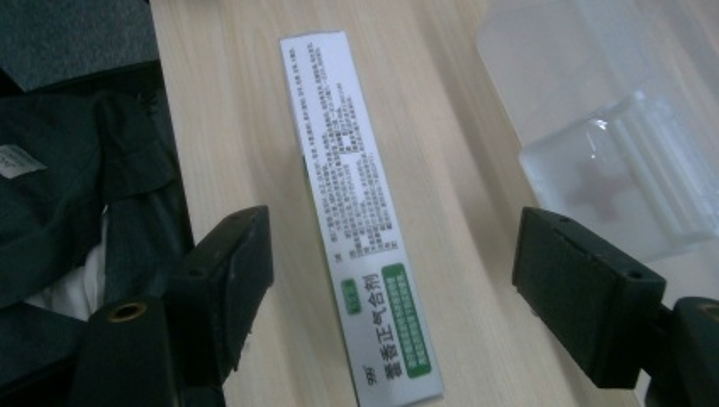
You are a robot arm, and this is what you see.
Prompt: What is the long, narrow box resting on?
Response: A light wood-look table

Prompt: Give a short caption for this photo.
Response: Medicine box between gripper fingers

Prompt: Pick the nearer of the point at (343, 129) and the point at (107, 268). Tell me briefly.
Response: It's the point at (343, 129).

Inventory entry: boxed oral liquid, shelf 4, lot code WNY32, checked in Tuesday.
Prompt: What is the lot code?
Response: The lot code is WNY32.

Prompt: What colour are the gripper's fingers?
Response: The gripper's fingers are black.

